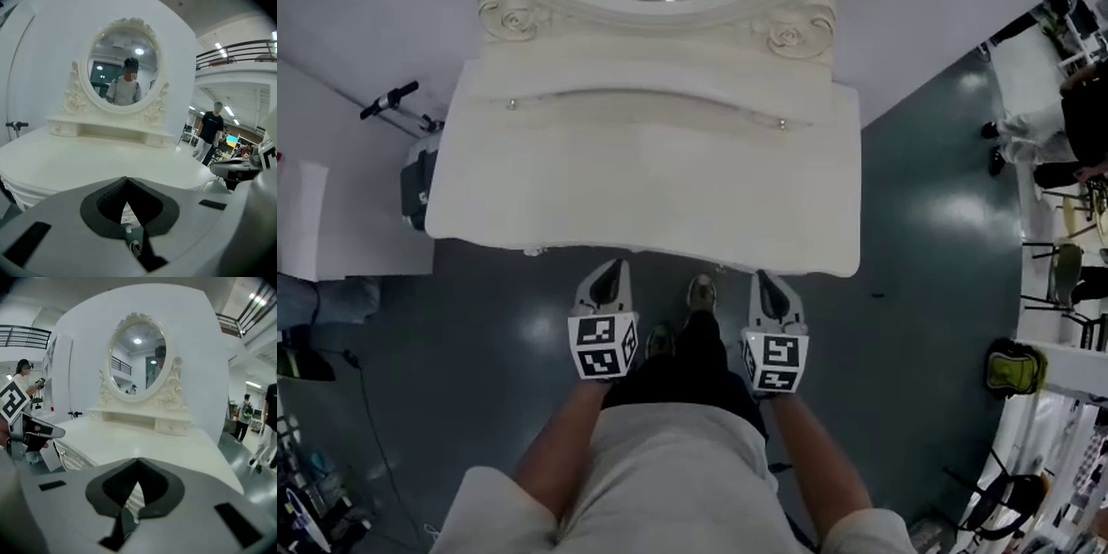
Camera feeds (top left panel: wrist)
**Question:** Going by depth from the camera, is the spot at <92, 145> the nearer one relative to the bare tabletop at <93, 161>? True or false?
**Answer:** False.

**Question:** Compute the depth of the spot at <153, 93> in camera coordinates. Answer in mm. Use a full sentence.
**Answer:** In camera coordinates, the spot at <153, 93> has a depth of 475 mm.

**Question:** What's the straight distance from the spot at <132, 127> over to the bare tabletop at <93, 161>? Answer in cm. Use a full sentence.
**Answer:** Taking depth into account, the spot at <132, 127> and the bare tabletop at <93, 161> are 25.2 cm apart.

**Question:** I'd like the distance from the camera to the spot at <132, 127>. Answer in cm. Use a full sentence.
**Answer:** From the lens, the spot at <132, 127> is about 41.3 cm away.

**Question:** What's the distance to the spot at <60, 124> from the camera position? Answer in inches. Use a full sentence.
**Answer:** Seen from the camera, the spot at <60, 124> lies at a depth of 10.8 in.

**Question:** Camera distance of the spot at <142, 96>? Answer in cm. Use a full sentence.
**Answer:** Measured from the camera, the spot at <142, 96> is 48.9 cm away.

